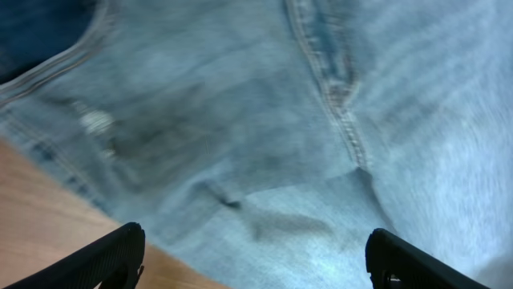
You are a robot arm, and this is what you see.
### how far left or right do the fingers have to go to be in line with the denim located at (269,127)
About 1.1 cm right, I think.

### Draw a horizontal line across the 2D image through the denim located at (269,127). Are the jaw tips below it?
Yes.

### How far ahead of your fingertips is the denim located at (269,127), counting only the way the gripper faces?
Looks like 12.7 cm.

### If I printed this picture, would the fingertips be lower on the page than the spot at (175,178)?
Yes.

